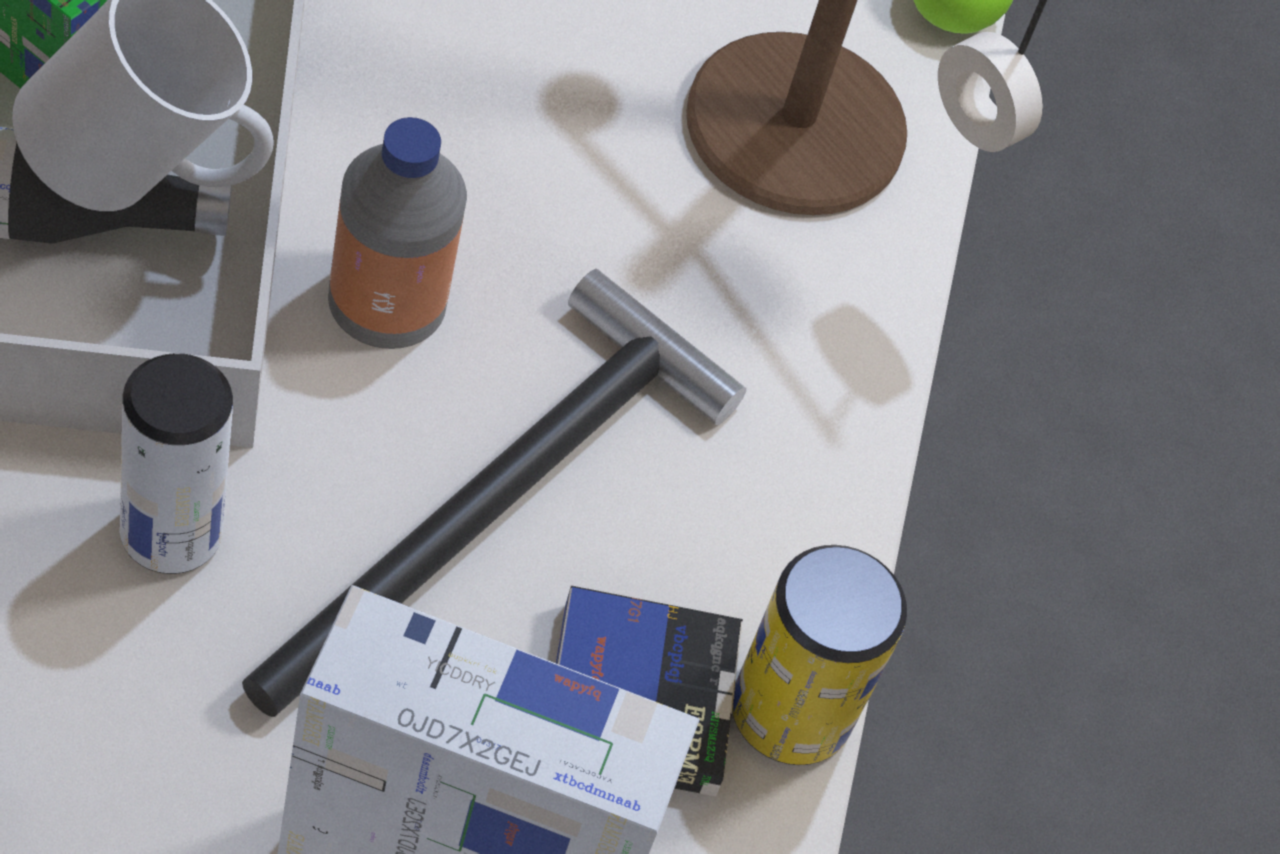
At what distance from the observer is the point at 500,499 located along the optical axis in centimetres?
148.0

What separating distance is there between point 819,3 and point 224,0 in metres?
0.36

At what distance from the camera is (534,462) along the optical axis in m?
1.49

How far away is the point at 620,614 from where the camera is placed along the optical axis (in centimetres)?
145.3

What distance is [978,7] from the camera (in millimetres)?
1704

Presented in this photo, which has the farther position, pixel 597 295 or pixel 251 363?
pixel 597 295

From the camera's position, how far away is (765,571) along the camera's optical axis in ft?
4.95

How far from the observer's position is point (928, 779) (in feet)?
7.33

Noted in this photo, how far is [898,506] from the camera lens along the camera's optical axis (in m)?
1.55

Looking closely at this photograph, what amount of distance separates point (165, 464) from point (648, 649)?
270 millimetres

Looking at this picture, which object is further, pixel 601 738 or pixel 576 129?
pixel 576 129

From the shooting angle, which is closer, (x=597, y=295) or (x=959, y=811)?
(x=597, y=295)

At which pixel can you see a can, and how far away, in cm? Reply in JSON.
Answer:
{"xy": [174, 462], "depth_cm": 135.2}

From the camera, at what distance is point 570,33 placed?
1693mm

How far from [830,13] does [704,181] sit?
0.13 meters

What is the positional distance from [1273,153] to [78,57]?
5.007ft

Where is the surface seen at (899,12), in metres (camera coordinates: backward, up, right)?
(-1.747, 0.260, 0.163)

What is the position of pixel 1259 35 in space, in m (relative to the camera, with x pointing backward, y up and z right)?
(-2.747, 0.386, 0.611)
